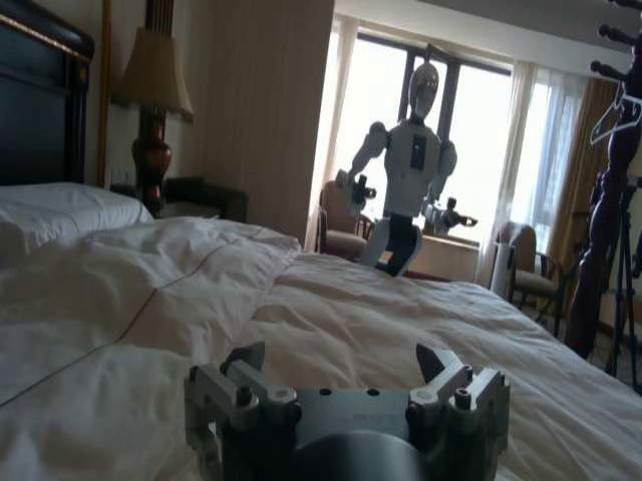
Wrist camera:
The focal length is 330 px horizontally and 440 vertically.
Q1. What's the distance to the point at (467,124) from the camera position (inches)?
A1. About 179.3 inches from the camera.

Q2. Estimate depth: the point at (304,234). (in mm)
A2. About 3427 millimetres.

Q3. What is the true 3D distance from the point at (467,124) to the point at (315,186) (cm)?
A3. 243.3 centimetres

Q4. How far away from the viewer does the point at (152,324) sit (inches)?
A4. About 22.7 inches from the camera.

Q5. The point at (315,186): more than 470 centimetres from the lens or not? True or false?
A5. false

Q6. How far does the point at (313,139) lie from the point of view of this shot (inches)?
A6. 133.7 inches.

